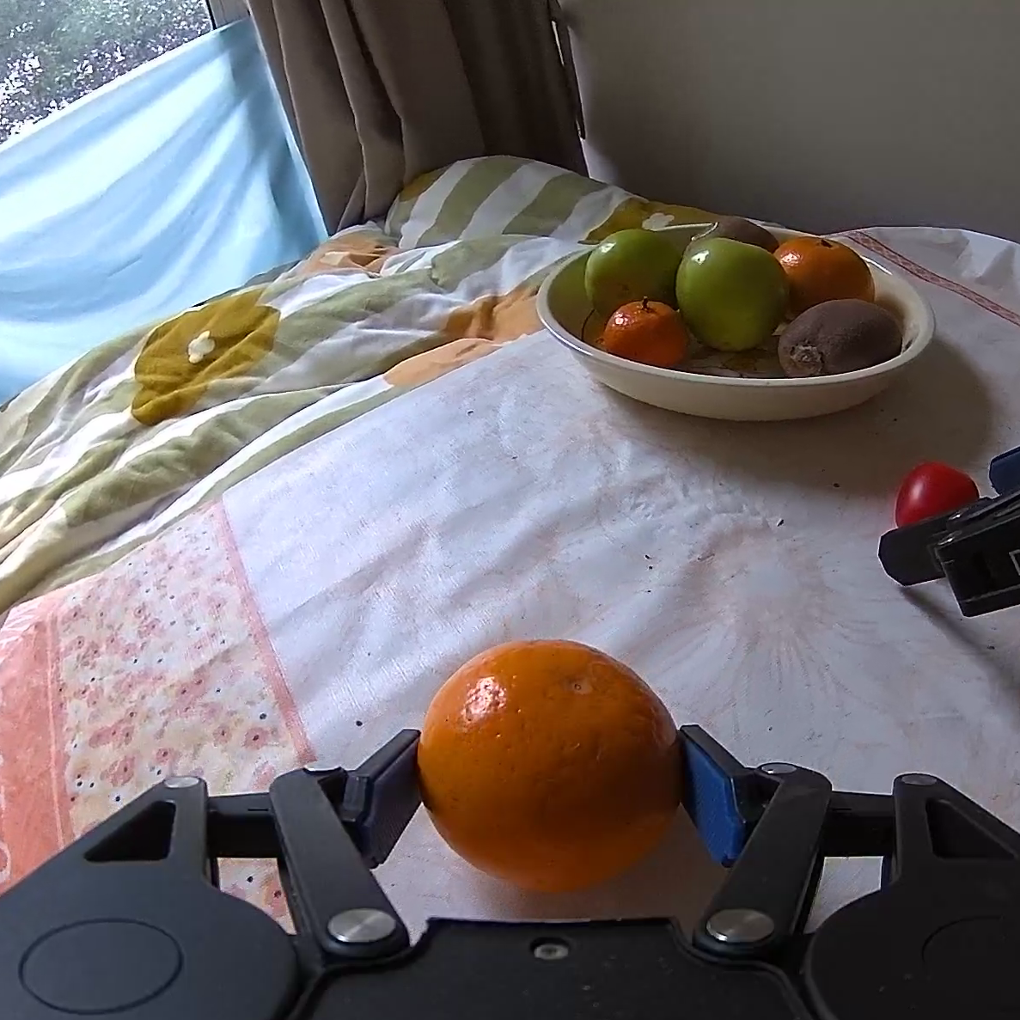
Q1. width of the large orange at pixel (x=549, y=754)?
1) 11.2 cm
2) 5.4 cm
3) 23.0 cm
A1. 2

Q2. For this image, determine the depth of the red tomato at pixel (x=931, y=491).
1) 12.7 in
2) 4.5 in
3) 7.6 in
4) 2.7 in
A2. 3

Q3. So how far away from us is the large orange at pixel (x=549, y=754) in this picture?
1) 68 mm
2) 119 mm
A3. 2

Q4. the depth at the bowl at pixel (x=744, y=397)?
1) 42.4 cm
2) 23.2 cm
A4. 2

